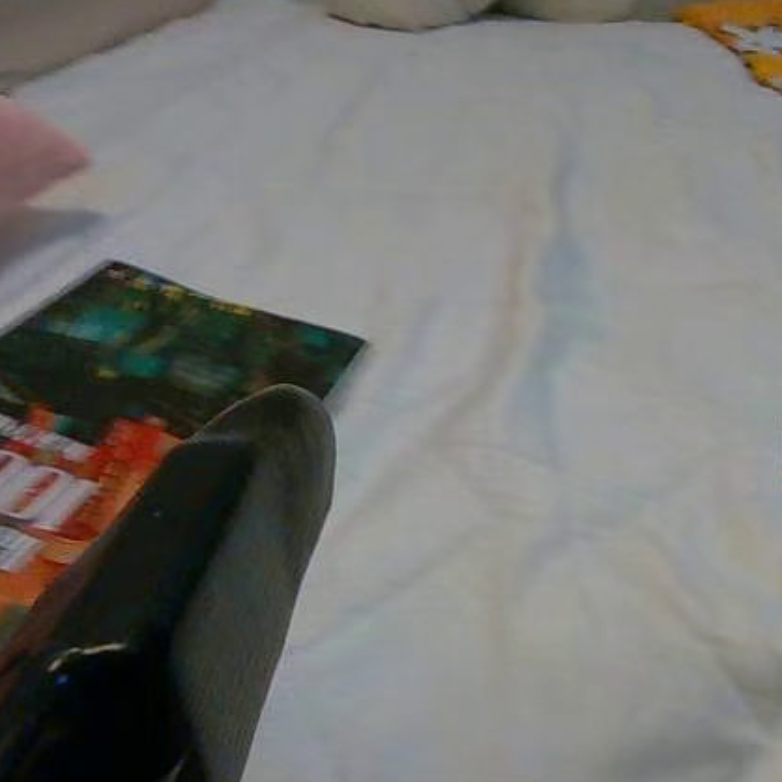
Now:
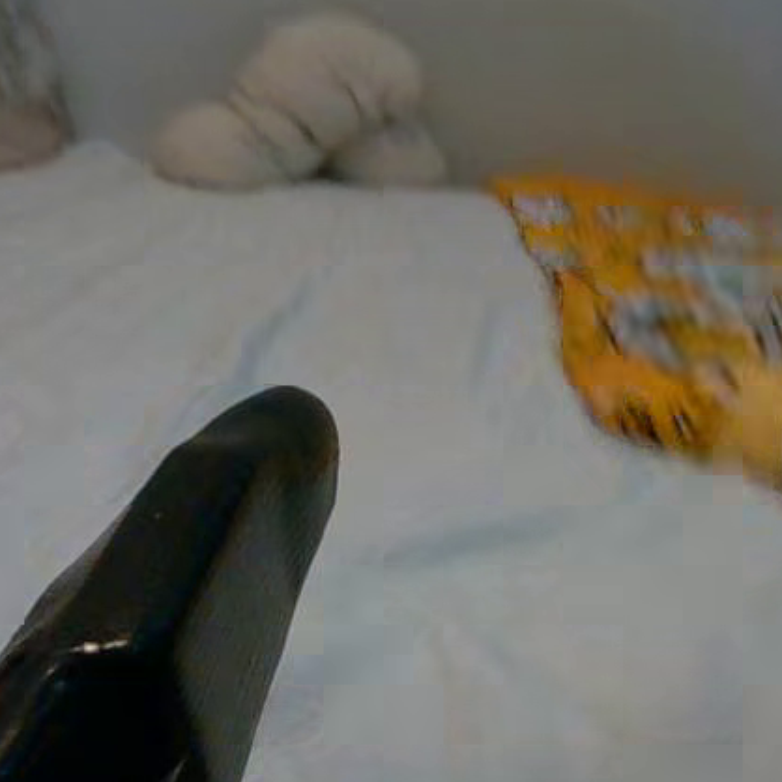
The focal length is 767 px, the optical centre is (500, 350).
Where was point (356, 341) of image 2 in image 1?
[654, 194]
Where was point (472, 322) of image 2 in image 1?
[767, 169]
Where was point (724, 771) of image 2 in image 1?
out of view
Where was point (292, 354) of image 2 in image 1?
[595, 211]
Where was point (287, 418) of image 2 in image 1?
on the gripper
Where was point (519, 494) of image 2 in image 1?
out of view
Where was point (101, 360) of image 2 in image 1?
[399, 223]
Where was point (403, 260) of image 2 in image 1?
[646, 100]
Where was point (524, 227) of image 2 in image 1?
[747, 55]
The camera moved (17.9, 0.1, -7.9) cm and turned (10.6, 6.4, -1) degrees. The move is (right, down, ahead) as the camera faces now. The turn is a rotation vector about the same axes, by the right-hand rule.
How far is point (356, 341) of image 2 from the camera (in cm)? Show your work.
In image 1: (654, 194)
Lens distortion: small
Corrected for the turn = (654, 194) rotated by (-10.6, -6.4, 1) degrees = (566, 341)
Shift in x = 566 - 356 = 210 px
Pixels from centre = 566 - 500 = 66 px
Depth = (focal length · move right - pixels from centre · move ahead) / shift = (767 · 17.9 - 66 · (-7.9)) / 210 = (13729.3 - (-521.4)) / 210 = 14250.7 / 210 = 67.9 cm
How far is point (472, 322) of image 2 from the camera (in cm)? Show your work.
In image 1: (767, 169)
Lens distortion: small
Corrected for the turn = (767, 169) rotated by (-10.6, -6.4, 1) degrees = (670, 321)
Shift in x = 670 - 472 = 198 px
Pixels from centre = 670 - 500 = 170 px
Depth = (focal length · move right - pixels from centre · move ahead) / shift = (767 · 17.9 - 170 · (-7.9)) / 198 = (13729.3 - (-1343)) / 198 = 15072.3 / 198 = 76.1 cm
